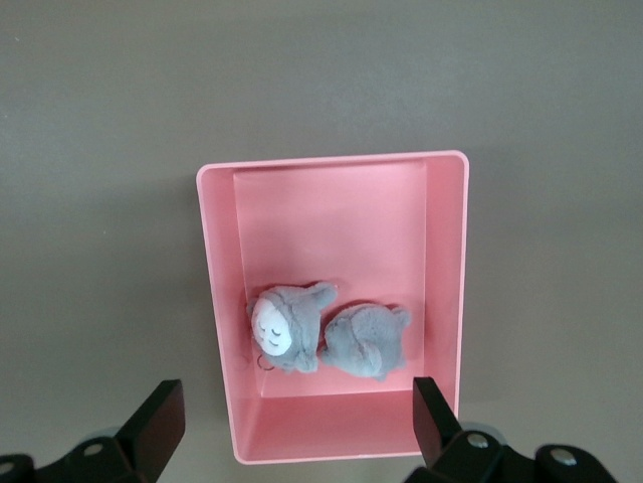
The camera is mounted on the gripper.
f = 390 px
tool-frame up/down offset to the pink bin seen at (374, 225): Up: 4.6 cm
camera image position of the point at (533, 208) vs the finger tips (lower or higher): Higher
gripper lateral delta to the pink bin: Right: 7.2 cm
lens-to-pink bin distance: 45.5 cm
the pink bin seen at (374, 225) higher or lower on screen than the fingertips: Higher
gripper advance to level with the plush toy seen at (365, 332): 24.5 cm
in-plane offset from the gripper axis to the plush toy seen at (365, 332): Right: 5.7 cm, down: 6.4 cm
